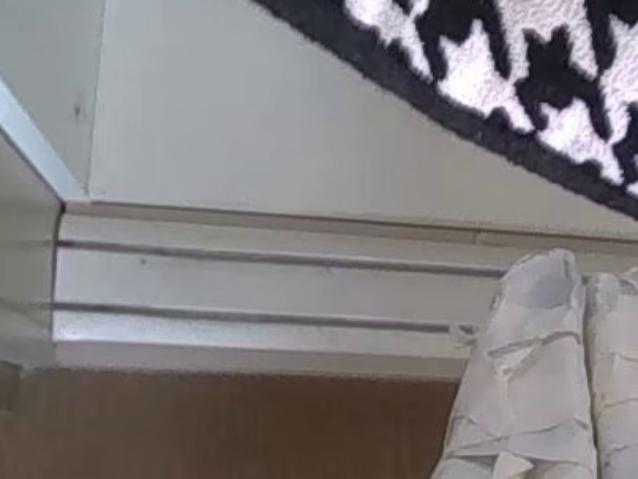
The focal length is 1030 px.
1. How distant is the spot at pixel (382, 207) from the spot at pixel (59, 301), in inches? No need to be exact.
9 inches
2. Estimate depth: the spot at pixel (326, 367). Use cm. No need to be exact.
70 centimetres
